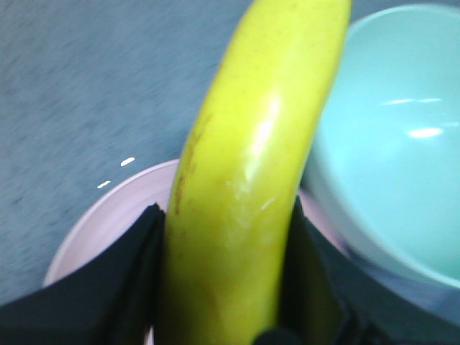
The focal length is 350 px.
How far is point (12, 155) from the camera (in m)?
0.271
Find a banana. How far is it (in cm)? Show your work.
Position in the image: (246, 149)
Opposite edges: (181, 154), (298, 183)
Apparent size = √((298 - 181)² + (183 - 154)²) = 121 px
True size ≈ 3.5 cm
Distance = focal length · true size / apparent size = 350 · 3.5 / 121 = 10.1 cm
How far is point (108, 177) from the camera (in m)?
0.274
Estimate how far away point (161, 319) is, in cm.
10.2
